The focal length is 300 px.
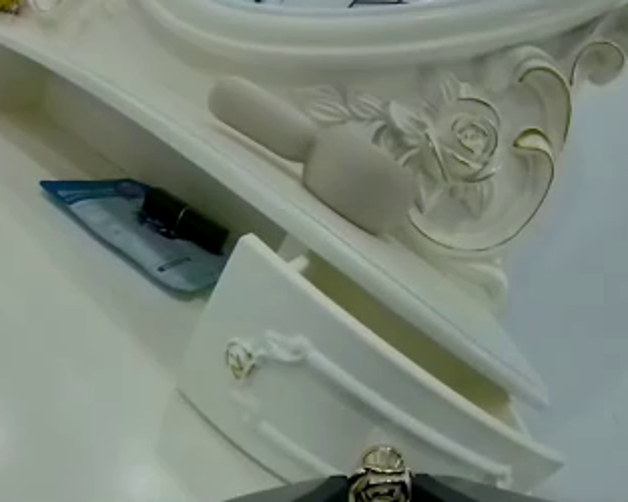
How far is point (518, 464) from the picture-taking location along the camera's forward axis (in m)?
0.09

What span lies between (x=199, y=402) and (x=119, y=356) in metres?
0.05

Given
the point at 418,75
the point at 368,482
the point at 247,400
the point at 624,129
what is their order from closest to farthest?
the point at 368,482, the point at 247,400, the point at 418,75, the point at 624,129

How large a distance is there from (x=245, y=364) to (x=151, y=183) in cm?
25.1

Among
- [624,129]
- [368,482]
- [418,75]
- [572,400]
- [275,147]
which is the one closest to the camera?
[368,482]

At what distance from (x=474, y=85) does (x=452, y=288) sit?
0.17 meters

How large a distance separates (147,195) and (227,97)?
0.386ft

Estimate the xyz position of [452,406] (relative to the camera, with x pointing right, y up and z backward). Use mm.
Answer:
(48, -54, -90)

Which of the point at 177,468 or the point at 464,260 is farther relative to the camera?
the point at 464,260

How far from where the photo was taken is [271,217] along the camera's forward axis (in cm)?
14.5

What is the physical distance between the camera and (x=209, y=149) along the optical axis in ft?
0.51

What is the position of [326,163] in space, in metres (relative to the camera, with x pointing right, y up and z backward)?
(0.006, 0.051, -0.183)

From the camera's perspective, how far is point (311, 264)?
152 mm

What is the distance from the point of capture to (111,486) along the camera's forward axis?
0.08 meters

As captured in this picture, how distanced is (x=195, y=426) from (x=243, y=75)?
0.26m

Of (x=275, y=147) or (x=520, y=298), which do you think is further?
(x=520, y=298)

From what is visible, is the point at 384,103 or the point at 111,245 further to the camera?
the point at 384,103

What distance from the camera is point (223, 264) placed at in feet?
0.82

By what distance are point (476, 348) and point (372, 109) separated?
203 millimetres

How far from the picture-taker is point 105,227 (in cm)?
20.3

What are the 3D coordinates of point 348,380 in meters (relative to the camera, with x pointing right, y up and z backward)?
(0.011, -0.045, -0.099)

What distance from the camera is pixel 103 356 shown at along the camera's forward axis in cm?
12.9

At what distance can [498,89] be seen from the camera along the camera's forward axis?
21.7 cm
